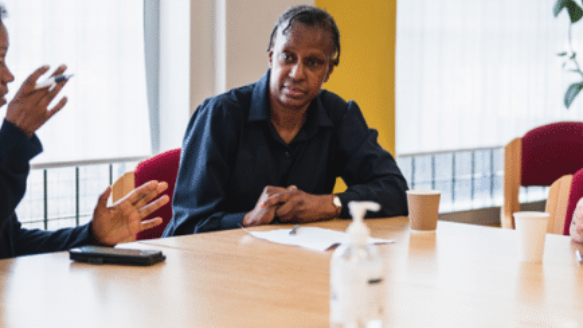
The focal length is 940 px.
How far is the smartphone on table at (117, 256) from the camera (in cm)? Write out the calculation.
Opposite edges: (68, 253), (165, 259)
Physical size ≈ 18.6 cm
Apparent size = sqrt((165 - 68)^2 + (259 - 253)^2) = 97 px
Distance = focal length * physical size / apparent size = 940 * 18.6 / 97 = 180.2 cm
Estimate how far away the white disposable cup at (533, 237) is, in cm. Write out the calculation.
Opposite edges: (531, 211), (531, 263)
Physical size ≈ 10.4 cm
Apparent size = 263 - 211 = 52 px
Distance = focal length * physical size / apparent size = 940 * 10.4 / 52 = 188.0 cm
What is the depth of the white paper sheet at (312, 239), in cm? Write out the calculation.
Opposite edges: (248, 231), (394, 242)
Physical size ≈ 32.7 cm
Apparent size = sqrt((394 - 248)^2 + (242 - 231)^2) = 146 px
Distance = focal length * physical size / apparent size = 940 * 32.7 / 146 = 210.5 cm
